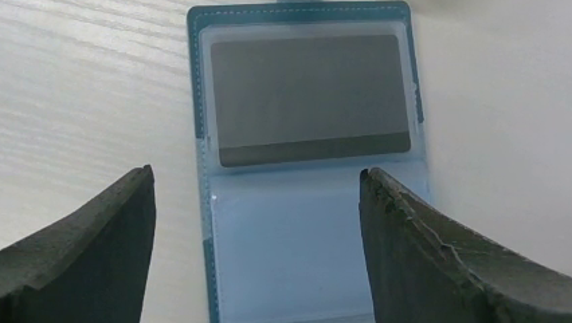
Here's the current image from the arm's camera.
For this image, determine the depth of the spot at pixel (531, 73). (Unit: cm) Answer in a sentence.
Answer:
The spot at pixel (531, 73) sits about 28.6 cm away.
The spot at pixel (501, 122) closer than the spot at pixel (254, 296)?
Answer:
no
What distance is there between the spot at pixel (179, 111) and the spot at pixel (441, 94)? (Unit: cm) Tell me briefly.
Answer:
Straight line: 12.2 cm.
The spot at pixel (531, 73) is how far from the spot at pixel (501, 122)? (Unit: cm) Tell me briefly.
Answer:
About 3.1 cm, straight-line.
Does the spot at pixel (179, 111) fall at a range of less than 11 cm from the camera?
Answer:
no
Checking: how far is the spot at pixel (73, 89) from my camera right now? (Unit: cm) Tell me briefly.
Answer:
24.0 cm, roughly.
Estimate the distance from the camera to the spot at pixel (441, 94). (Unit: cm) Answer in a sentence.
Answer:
It's 27.5 cm away.
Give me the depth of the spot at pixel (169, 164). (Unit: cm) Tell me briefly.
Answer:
Approximately 24.6 cm.
